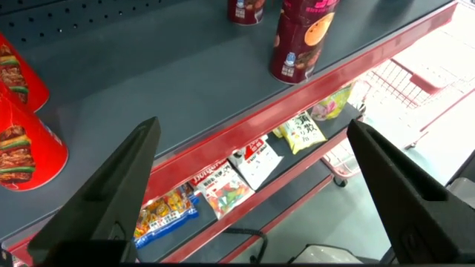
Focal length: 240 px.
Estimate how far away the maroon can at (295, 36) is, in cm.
32.2
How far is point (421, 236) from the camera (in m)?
0.079
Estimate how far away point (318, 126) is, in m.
0.840
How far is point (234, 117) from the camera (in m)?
0.310
